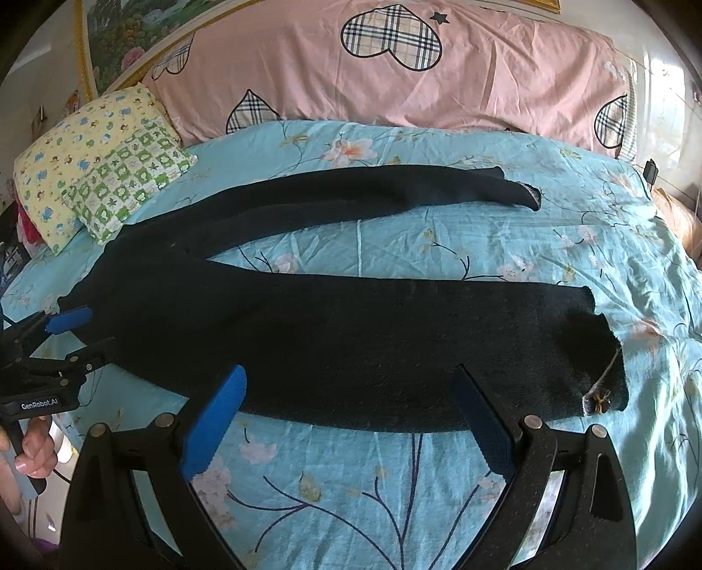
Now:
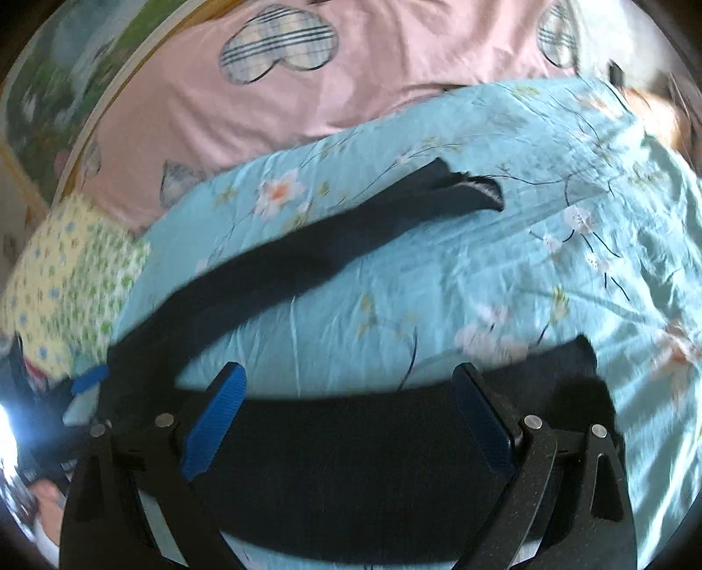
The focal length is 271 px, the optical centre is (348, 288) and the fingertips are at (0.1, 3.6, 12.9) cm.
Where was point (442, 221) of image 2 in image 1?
[493, 205]
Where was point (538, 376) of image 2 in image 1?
[555, 298]
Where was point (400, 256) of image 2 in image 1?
[458, 215]
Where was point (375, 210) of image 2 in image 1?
[450, 177]
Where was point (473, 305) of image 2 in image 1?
[510, 255]
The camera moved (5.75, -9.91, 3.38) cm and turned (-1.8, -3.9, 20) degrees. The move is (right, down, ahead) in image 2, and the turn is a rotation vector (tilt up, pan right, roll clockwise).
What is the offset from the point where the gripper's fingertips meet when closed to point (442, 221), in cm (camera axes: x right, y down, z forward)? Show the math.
In image 1: (493, 205)
Lens distortion: too large to triangulate
Depth ≈ 22.0 cm
Right of the camera ≈ 8.2 cm
Down from the camera ≈ -5.9 cm
From the fingertips = (right, down, depth) − fingertips = (8.2, -5.9, 22.0) − (0.1, 3.6, 12.9) = (8.1, -9.5, 9.1) cm
Between the fingers? no
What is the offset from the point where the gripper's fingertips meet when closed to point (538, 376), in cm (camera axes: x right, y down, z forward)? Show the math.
In image 1: (555, 298)
Lens distortion: too large to triangulate
Depth ≈ 11.0 cm
Right of the camera ≈ 9.9 cm
Down from the camera ≈ 4.6 cm
From the fingertips = (right, down, depth) − fingertips = (9.9, 4.6, 11.0) − (0.1, 3.6, 12.9) = (9.8, 1.0, -1.9) cm
Between the fingers? no
